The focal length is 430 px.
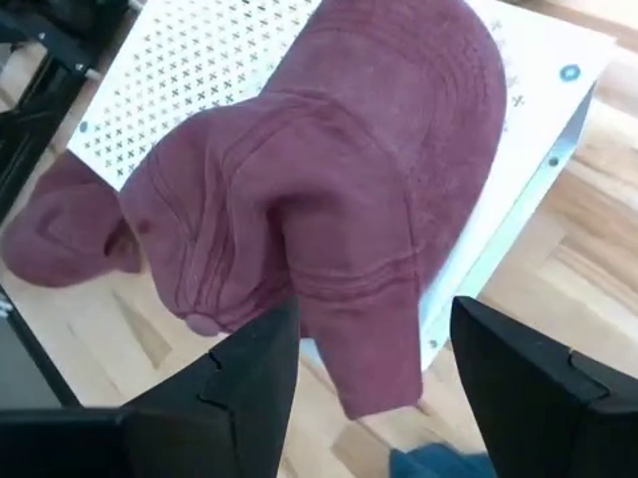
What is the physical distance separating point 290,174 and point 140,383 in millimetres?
380

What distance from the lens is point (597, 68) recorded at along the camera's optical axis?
0.199 meters

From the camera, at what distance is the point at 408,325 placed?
186 millimetres

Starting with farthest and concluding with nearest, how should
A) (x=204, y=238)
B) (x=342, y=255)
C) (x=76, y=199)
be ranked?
(x=76, y=199), (x=204, y=238), (x=342, y=255)

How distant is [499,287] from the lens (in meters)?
0.328

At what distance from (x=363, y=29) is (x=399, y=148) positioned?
65 mm

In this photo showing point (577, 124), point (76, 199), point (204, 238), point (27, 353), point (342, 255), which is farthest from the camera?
point (27, 353)

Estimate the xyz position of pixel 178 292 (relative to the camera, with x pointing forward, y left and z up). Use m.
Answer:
(0.216, 0.069, -0.027)

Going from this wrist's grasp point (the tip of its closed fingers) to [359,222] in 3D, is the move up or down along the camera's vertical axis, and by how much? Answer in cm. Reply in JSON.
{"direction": "up", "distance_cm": 2.6}

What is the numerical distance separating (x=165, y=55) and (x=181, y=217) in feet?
0.578

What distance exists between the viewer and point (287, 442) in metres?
0.382

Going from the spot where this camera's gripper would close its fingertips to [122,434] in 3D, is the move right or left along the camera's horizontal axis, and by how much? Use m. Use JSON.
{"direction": "left", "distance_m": 0.031}

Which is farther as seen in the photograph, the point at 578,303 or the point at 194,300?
the point at 578,303

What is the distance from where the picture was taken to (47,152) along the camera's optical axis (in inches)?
23.55

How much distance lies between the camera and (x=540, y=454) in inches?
2.59

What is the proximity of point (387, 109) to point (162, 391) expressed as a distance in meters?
0.164

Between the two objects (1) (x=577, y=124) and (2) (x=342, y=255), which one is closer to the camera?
(2) (x=342, y=255)

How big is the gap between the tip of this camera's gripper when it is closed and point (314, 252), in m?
0.075

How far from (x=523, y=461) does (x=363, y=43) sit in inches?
7.47

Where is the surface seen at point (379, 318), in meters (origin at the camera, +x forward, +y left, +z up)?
(0.183, -0.026, -0.034)

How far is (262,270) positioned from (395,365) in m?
0.072

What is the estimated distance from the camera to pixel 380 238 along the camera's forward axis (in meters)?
0.180

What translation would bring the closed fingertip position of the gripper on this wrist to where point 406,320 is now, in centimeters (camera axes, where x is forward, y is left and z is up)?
(7.8, -2.3, -1.7)

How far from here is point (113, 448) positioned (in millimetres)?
36

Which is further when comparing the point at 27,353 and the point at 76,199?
the point at 27,353

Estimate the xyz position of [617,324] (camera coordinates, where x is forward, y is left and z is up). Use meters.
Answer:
(0.290, -0.210, -0.060)

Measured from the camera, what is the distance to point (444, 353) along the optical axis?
337 millimetres
